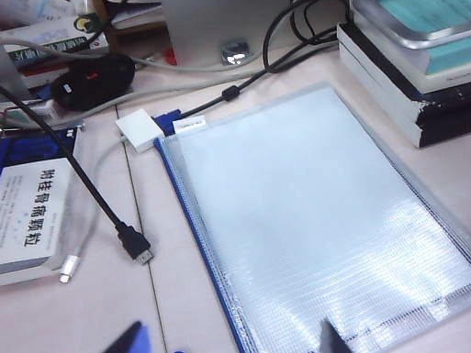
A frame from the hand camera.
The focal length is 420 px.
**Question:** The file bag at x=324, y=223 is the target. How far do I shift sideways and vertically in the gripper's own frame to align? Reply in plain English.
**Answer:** To line the gripper up with the file bag at x=324, y=223 in its own frame, it should move 0.060 m to the right and 0.175 m down.

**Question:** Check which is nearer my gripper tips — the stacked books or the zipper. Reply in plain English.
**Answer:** When the stacked books and the zipper are compared by distance to the fingertips, the closer is the zipper.

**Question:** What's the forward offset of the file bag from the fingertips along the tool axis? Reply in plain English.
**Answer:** Along where the gripper points, the separation between its tips and the file bag is 0.281 m.

